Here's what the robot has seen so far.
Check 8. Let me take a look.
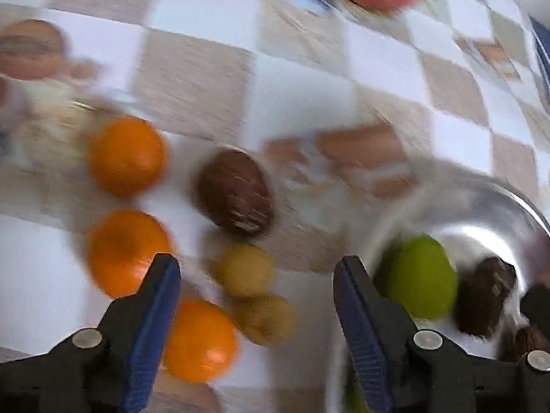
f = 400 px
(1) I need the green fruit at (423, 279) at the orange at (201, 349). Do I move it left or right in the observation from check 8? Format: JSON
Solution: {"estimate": "left"}
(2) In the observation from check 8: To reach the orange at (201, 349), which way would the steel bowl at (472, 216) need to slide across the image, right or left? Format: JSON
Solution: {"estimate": "left"}
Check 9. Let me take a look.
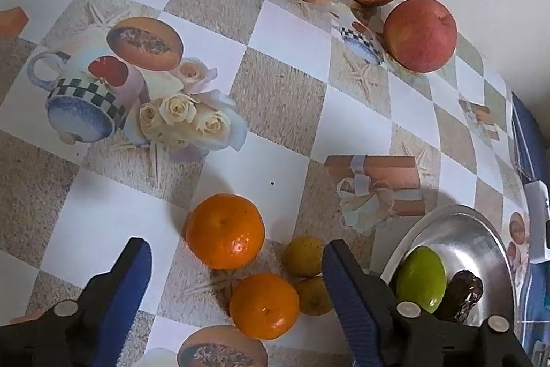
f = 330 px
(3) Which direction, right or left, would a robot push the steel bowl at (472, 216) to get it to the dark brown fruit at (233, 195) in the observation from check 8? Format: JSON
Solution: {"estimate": "left"}
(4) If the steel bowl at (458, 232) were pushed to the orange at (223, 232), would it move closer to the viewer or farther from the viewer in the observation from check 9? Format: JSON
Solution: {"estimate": "closer"}
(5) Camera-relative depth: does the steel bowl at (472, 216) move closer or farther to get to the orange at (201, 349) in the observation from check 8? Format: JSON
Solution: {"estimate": "closer"}
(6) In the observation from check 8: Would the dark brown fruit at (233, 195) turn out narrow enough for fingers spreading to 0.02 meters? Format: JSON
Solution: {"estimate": false}
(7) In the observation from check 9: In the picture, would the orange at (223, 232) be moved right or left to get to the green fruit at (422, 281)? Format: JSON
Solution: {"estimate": "right"}
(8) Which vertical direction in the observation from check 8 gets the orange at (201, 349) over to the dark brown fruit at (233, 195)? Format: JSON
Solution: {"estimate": "up"}
